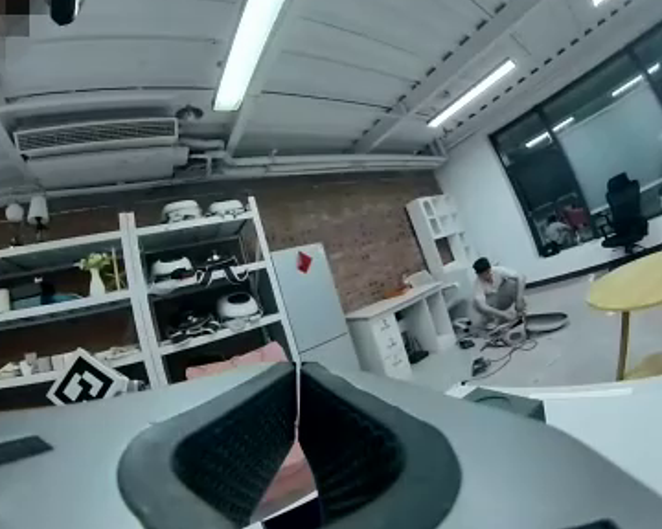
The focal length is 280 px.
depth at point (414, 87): 9 ft
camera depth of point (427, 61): 8 ft
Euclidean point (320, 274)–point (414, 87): 8 ft
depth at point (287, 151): 11 ft
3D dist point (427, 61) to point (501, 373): 10 ft
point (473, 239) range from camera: 16 ft
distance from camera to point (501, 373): 7 ft
